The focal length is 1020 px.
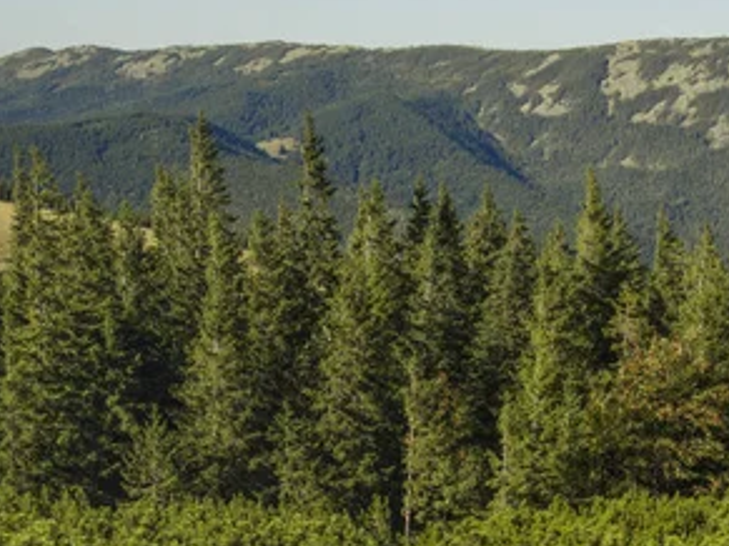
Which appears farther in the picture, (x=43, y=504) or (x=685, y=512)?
(x=43, y=504)

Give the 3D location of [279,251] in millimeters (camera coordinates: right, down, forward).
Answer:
(-4633, -1161, 55947)

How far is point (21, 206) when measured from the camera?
231 feet

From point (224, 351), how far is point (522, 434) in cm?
1549

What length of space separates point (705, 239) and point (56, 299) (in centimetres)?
3953

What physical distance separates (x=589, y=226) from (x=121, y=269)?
26861 mm

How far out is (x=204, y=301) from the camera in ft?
174

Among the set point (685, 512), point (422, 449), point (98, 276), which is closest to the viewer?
point (685, 512)

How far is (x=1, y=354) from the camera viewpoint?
58738mm

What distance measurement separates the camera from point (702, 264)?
6320cm

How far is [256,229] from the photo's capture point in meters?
56.3

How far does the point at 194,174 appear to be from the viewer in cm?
7111

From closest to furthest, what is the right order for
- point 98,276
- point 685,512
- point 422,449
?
point 685,512
point 422,449
point 98,276

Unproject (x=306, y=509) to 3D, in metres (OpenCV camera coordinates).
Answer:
(-2.69, 11.12, 47.92)

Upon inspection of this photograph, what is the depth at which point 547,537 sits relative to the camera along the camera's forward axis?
37505 millimetres

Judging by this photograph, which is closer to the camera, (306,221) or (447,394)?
(447,394)

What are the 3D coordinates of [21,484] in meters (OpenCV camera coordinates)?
(-16.51, 10.21, 49.81)

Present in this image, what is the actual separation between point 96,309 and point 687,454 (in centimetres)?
3059

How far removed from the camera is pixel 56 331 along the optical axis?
167ft

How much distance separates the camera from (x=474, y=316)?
58.1m

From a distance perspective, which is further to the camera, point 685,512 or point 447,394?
point 447,394

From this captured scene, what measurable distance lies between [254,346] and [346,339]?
5.56 m

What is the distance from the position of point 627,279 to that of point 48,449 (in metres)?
32.6
